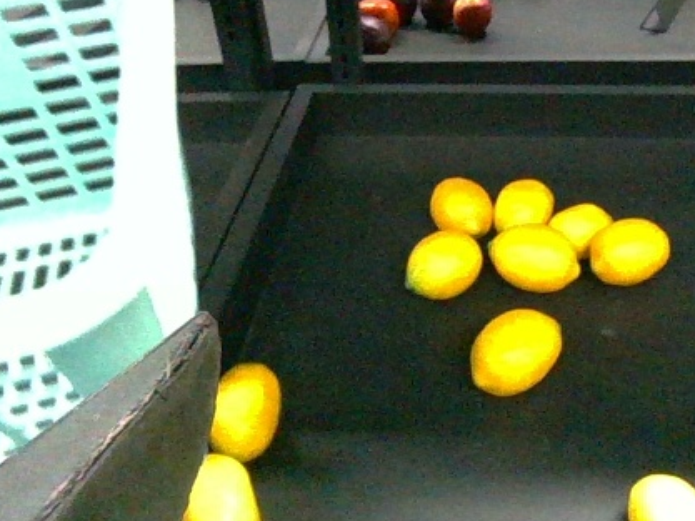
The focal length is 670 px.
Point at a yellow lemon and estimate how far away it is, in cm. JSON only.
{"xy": [515, 350], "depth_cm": 56.0}
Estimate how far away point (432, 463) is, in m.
0.532
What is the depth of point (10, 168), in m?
0.417
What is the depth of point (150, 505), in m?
0.080
